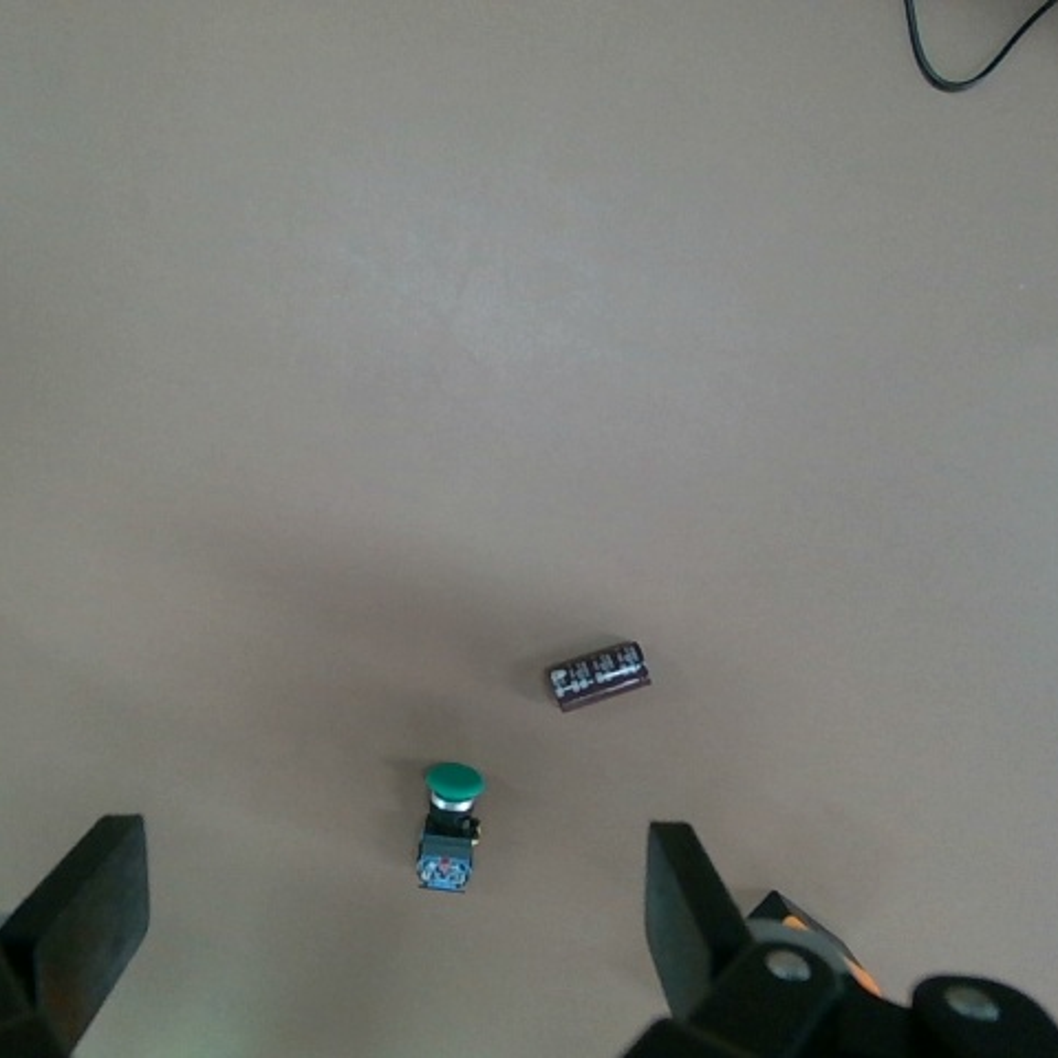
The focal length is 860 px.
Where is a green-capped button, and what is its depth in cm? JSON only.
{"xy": [452, 781], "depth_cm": 56.1}
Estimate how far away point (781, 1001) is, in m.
0.098
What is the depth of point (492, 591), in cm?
56.8
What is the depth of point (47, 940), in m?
0.113
